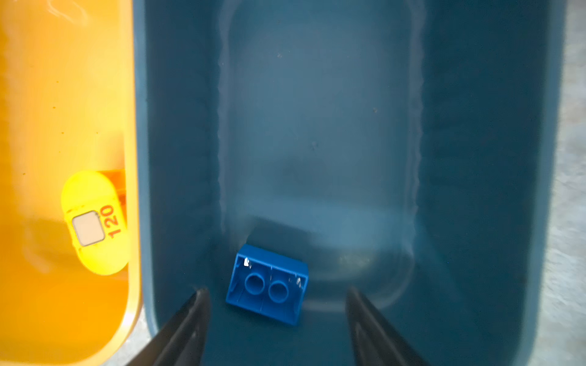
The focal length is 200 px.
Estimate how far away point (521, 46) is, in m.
0.084
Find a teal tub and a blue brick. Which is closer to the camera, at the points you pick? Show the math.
Teal tub: at (475, 159), depth ≈ 10.3 cm
Blue brick: at (268, 284), depth ≈ 13.6 cm
Compare the depths: 10.3 < 13.6
Closer to the camera: teal tub
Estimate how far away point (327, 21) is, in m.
0.137
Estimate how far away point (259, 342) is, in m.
0.123
